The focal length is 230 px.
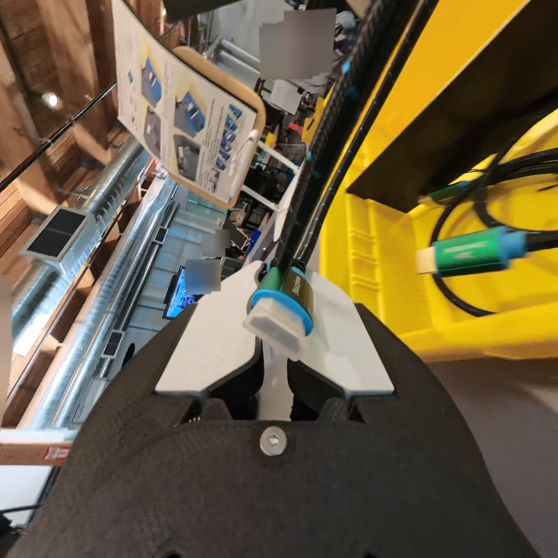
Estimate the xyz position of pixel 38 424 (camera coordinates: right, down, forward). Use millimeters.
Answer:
(-3527, 2133, 3433)

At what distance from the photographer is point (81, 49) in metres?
2.559

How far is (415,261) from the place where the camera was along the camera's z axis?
0.701ft

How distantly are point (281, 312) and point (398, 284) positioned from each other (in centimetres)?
15.9

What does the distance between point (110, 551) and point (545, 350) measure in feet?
0.526

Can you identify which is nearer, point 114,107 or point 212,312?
point 212,312

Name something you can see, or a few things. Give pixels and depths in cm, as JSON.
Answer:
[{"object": "green plug", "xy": [284, 289], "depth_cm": 7.7}, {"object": "yellow bin", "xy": [377, 241], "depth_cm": 20.9}]

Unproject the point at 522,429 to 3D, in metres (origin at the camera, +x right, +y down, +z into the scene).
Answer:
(0.138, 0.085, 0.133)

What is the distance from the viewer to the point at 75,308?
15.316 feet

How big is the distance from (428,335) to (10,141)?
357.2cm

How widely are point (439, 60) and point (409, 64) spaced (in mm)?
27

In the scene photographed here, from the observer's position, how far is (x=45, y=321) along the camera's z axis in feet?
7.726

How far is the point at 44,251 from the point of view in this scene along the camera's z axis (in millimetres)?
2292

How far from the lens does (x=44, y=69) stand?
257.2 cm

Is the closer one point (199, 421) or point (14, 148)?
point (199, 421)

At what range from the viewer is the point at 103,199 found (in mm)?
2955

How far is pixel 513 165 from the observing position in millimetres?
155
